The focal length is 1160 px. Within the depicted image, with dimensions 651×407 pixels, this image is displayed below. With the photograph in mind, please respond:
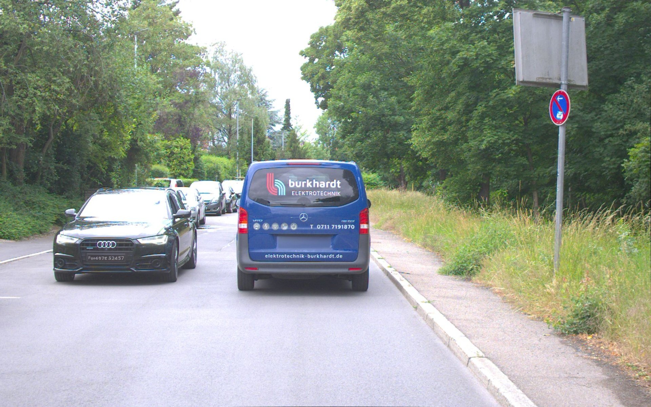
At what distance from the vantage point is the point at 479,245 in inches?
763

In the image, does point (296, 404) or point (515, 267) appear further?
point (515, 267)

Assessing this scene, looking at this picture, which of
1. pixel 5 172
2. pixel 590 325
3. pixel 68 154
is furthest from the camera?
pixel 68 154

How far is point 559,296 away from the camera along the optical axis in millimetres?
12681

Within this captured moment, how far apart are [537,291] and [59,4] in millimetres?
23515

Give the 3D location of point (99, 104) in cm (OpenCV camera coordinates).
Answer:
(-743, -311, 3857)

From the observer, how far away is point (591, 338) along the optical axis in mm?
10977

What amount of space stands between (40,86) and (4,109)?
1.21 m

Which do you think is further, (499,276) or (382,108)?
(382,108)

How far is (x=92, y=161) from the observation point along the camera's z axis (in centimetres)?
3793

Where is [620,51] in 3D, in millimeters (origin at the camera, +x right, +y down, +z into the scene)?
(9831, -4871, 38420)

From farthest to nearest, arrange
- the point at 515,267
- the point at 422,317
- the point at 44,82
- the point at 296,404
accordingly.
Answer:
the point at 44,82
the point at 515,267
the point at 422,317
the point at 296,404

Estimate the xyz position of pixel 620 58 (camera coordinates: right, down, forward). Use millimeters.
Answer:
(9629, -4527, 37615)

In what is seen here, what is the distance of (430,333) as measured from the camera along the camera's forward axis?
39.6 feet

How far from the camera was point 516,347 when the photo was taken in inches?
415

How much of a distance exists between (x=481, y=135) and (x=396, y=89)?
1974 cm

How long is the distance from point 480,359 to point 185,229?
31.5ft

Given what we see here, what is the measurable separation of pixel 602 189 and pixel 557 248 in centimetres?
3032

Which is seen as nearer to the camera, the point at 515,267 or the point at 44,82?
the point at 515,267

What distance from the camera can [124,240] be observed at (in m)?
17.3

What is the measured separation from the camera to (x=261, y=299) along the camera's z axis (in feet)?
50.8

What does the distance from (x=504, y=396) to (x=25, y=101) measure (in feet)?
81.4

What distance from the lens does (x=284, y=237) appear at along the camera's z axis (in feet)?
49.9
